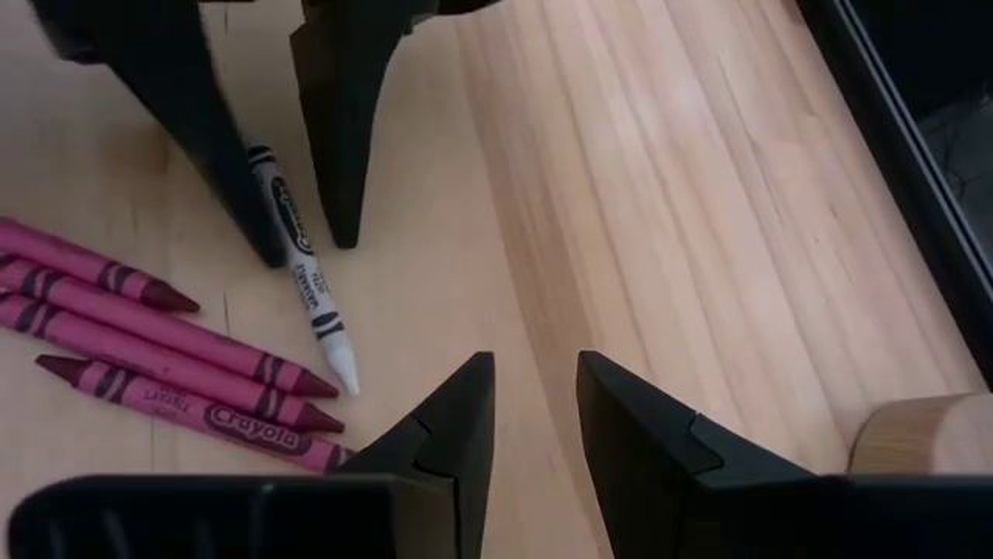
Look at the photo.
Question: From the camera's perspective, if the gripper moves sideways to knock the maroon crayon at (98, 379) aside, is the gripper side closest to the maroon crayon at (98, 379) its left or right?
Answer: left

Question: Would a small leftward shift of the gripper, as seen by the wrist camera, take it away from or toward the maroon crayon at (98, 379)?
Answer: toward

Question: If the magenta crayon at (42, 284) were pushed a little toward the right edge of the frame, would it get farther from the centre?
Answer: no

